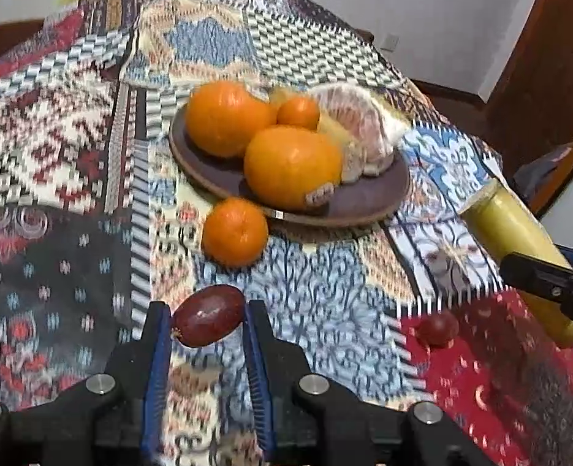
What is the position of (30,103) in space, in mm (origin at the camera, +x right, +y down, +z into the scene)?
(-201, -105, 237)

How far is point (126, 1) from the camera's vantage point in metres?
0.470

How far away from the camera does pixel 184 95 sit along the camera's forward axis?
334 mm

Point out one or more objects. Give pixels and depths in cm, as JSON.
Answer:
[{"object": "small tangerine", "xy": [235, 231], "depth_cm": 20.2}, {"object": "brown plate", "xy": [367, 196], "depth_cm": 28.1}, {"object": "dark red date-like fruit", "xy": [208, 316], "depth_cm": 12.0}]

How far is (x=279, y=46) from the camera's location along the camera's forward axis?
1.656 ft

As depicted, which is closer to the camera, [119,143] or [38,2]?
[119,143]

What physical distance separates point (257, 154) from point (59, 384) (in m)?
0.167

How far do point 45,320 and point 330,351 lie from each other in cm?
14.6

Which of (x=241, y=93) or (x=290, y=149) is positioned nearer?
(x=290, y=149)

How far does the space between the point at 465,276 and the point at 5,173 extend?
32.9 cm

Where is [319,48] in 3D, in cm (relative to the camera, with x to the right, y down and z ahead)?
(6.2, -28.6, 54.3)

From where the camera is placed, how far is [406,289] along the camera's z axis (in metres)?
0.241

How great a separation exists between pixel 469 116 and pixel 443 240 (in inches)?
83.78

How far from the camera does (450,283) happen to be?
254 mm

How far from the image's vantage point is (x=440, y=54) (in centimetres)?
182.7

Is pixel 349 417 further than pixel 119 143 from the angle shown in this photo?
No

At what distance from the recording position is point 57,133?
220 millimetres

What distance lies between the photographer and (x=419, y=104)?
20.02 inches
